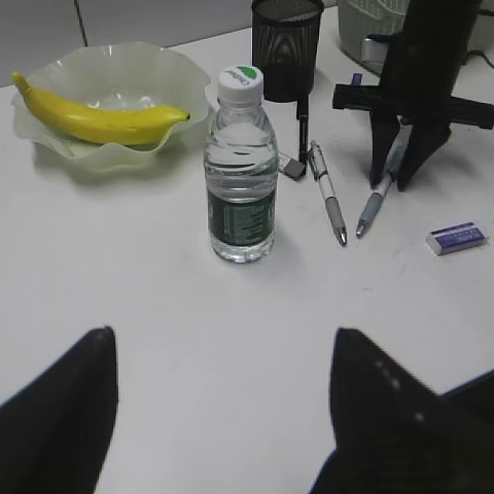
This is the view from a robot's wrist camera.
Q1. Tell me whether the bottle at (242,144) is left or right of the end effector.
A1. My answer: right.

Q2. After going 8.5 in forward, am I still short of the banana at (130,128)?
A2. Yes.

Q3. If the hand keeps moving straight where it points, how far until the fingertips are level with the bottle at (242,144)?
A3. Around 26.0 cm forward.

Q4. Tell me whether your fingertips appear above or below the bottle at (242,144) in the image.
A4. The fingertips appear below the bottle at (242,144) in the image.

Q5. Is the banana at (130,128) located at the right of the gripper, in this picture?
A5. No.

